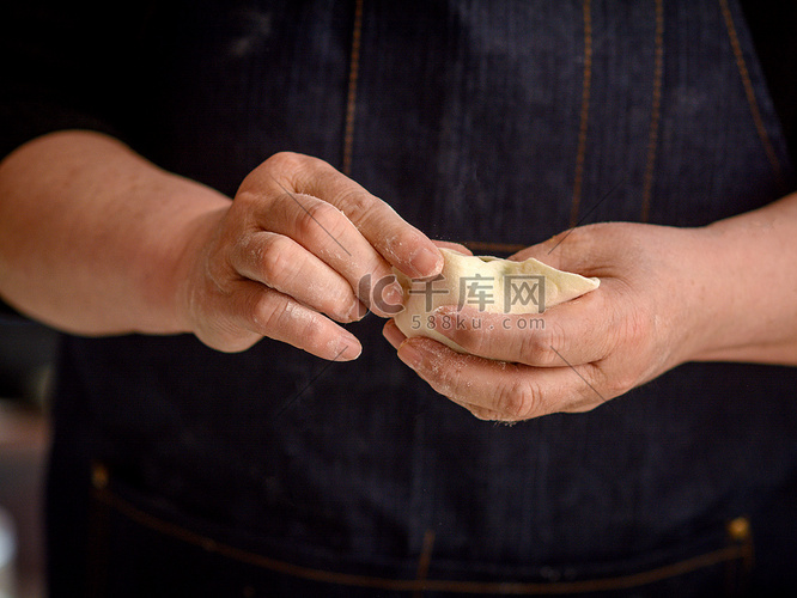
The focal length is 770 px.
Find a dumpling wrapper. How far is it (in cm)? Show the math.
Pixel: (486, 291)
Edge pixels: (402, 303), (596, 279)
Size in the image = sqrt((596 - 402)^2 + (303 - 279)^2) = 195 px
Physical size ≈ 8.5 cm
Depth = focal length * physical size / size in the image = 770 * 8.5 / 195 = 33.6 cm
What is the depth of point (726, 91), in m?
0.421
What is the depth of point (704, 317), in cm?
39.8
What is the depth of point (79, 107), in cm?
48.7
